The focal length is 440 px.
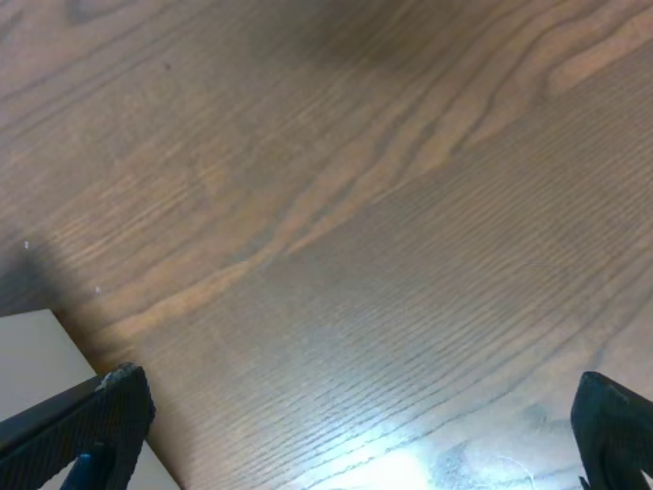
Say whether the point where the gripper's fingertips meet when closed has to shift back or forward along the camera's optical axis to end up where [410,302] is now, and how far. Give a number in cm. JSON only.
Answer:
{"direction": "forward", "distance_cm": 22.5}

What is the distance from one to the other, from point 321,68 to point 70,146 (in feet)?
0.697

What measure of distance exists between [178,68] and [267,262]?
167 millimetres

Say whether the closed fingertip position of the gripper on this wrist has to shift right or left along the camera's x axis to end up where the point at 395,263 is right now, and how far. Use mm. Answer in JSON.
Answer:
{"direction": "right", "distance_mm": 45}

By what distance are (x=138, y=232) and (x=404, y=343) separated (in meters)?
0.224

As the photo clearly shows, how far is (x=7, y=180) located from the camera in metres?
0.376

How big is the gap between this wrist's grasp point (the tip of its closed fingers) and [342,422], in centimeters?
25.3

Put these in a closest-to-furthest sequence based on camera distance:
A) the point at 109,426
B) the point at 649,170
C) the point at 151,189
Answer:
the point at 109,426
the point at 649,170
the point at 151,189

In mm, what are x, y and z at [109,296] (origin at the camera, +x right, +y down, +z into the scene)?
(-171, 40, 361)

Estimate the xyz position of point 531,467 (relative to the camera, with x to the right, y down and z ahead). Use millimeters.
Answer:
(146, 159, 304)

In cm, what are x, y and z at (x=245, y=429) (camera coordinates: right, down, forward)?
(-6.1, 14.1, 34.1)

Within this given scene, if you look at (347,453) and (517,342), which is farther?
(347,453)

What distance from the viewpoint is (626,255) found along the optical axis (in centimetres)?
29.3

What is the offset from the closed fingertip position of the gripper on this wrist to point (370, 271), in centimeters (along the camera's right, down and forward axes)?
(2.7, -1.5, 23.0)

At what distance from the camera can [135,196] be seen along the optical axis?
0.357m

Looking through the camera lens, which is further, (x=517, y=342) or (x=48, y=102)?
(x=48, y=102)

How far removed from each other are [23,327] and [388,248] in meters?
0.274

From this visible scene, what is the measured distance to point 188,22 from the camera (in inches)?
13.76

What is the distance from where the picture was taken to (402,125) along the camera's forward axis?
0.321 meters

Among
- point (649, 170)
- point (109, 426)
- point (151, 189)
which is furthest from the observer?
point (151, 189)

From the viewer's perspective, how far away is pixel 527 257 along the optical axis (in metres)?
0.305

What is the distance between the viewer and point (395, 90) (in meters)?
0.322

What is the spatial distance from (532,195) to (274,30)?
228 mm

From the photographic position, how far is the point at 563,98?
0.987ft

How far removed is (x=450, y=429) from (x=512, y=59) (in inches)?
10.66

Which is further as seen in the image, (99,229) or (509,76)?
(99,229)

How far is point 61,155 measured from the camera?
0.368 meters
